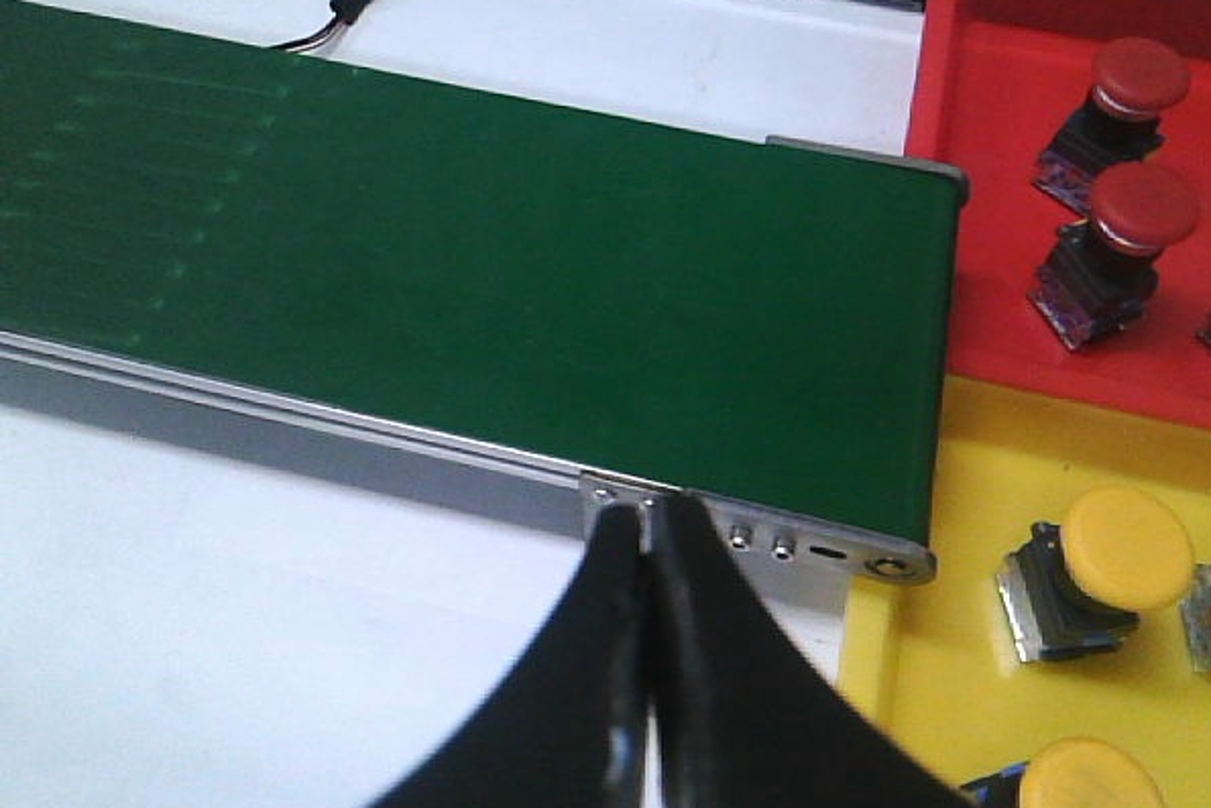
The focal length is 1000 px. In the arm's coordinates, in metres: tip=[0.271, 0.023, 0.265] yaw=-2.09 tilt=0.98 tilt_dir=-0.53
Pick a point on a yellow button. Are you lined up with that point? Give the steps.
Yellow button: pixel (1128, 552)
Spot straight below the gripper: below the picture
Offset right in the picture ≈ 0.138 m
Offset up in the picture ≈ 0.071 m
Picture right, in the arm's axes = (cos(yaw), sin(yaw)) = (cos(-2.09), sin(-2.09)) = (-0.496, -0.868)
Picture up, in the arm's axes = (-sin(yaw), cos(yaw)) = (0.868, -0.496)
Move = offset right * picture right + offset up * picture up = 0.138 * (-0.496, -0.868) + 0.071 * (0.868, -0.496) = (-0.007, -0.155) m
New position = tip + move = (0.271, 0.023) + (-0.007, -0.155) = (0.264, -0.132) m
Distance to move = sqrt((-0.007)^2 + (-0.155)^2) = 0.155 m
Lined up (within 0.02 m)? 0.155 >= 0.02, so no
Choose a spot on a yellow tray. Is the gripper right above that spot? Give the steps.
Yellow tray: pixel (933, 670)
Spot straight below the gripper: below the picture
Offset right in the picture ≈ 0.096 m
Offset up in the picture ≈ 0.060 m
Picture right, in the arm's axes = (cos(yaw), sin(yaw)) = (cos(-2.09), sin(-2.09)) = (-0.496, -0.868)
Picture up, in the arm's axes = (-sin(yaw), cos(yaw)) = (0.868, -0.496)
Move = offset right * picture right + offset up * picture up = 0.096 * (-0.496, -0.868) + 0.060 * (0.868, -0.496) = (0.004, -0.113) m
New position = tip + move = (0.271, 0.023) + (0.004, -0.113) = (0.275, -0.090) m
Distance to move = sqrt(0.004^2 + (-0.113)^2) = 0.113 m
Lined up (within 0.02 m)? 0.113 >= 0.02, so no
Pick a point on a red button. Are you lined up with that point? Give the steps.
Red button: pixel (1142, 74)
Spot straight below the gripper: below the picture
Offset right in the picture ≈ 0.195 m
Offset up in the picture ≈ 0.265 m
Picture right, in the arm's axes = (cos(yaw), sin(yaw)) = (cos(-2.09), sin(-2.09)) = (-0.496, -0.868)
Picture up, in the arm's axes = (-sin(yaw), cos(yaw)) = (0.868, -0.496)
Move = offset right * picture right + offset up * picture up = 0.195 * (-0.496, -0.868) + 0.265 * (0.868, -0.496) = (0.133, -0.301) m
New position = tip + move = (0.271, 0.023) + (0.133, -0.301) = (0.404, -0.278) m
Distance to move = sqrt(0.133^2 + (-0.301)^2) = 0.329 m
Lined up (within 0.02 m)? 0.329 >= 0.02, so no
